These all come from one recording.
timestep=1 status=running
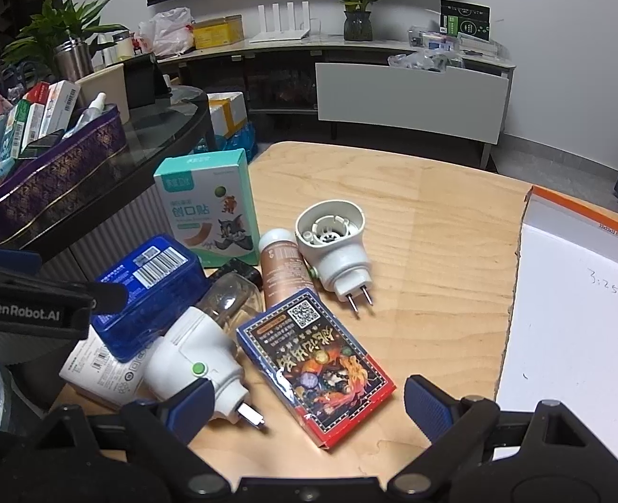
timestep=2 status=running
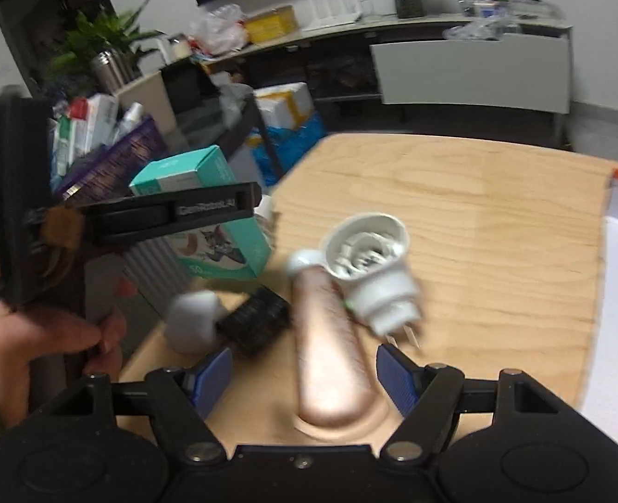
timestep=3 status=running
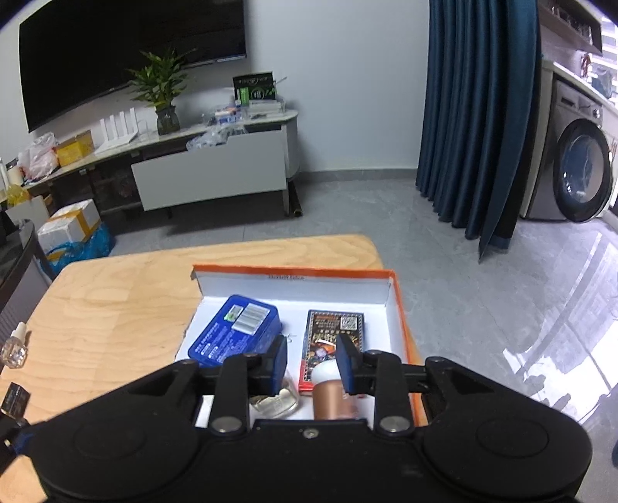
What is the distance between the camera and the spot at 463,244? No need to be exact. Its depth is about 109 centimeters.
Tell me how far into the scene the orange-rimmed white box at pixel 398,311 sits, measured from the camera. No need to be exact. Depth: 26 centimeters.
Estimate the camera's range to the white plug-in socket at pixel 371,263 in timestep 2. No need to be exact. The depth is 21 centimeters.
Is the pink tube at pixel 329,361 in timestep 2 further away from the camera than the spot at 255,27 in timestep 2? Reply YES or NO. NO.
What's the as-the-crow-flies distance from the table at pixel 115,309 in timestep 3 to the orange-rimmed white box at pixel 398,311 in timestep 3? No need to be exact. That's roughly 36 centimeters.
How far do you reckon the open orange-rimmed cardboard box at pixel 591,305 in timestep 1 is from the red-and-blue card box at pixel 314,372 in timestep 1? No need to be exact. Around 27 centimeters.
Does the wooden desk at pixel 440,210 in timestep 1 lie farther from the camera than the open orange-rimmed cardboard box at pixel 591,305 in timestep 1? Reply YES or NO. YES.
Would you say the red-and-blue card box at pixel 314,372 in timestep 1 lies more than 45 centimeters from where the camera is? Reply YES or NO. NO.
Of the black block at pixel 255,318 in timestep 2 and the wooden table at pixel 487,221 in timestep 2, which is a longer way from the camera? the wooden table
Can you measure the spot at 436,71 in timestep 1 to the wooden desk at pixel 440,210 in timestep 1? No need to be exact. ~81 centimeters
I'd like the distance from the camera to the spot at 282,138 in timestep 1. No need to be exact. The camera is 146 centimeters from the spot at 282,138 in timestep 1.
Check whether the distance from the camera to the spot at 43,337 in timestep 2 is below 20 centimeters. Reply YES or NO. YES.
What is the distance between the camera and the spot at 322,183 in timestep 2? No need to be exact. 37 centimeters, roughly.
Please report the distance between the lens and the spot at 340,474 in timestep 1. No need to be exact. Looks like 17 centimeters.
